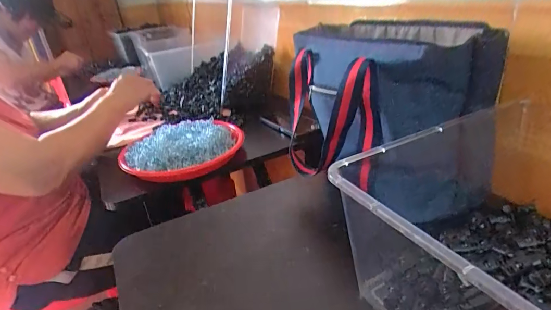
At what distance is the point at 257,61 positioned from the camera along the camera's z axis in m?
0.936

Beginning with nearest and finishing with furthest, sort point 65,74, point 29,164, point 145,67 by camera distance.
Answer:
point 29,164 < point 145,67 < point 65,74

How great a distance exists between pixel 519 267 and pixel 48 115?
1166mm

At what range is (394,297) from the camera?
356 mm

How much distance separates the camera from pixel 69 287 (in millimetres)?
790

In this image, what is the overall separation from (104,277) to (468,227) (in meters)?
0.763

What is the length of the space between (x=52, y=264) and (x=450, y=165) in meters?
0.826

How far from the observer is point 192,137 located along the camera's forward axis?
27.62 inches

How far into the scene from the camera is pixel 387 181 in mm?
457

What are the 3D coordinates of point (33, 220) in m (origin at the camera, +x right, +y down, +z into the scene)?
(-0.537, 0.145, 0.776)

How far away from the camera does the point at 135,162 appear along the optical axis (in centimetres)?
65.5

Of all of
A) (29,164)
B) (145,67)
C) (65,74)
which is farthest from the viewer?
(65,74)

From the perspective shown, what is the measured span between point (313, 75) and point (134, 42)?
135.0 centimetres

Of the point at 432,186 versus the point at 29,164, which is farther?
the point at 29,164

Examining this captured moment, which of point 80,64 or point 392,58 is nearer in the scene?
point 392,58

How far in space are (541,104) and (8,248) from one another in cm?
96.8

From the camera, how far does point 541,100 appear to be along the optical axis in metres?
0.402

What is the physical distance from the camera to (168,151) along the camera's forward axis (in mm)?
627

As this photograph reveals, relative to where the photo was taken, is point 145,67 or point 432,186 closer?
point 432,186

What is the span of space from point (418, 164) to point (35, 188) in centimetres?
65.6

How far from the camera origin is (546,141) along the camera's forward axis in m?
0.424

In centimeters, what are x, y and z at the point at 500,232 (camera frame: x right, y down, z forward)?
(25.2, 8.7, 39.6)

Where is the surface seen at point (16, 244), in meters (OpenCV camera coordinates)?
(-0.557, 0.192, 0.754)
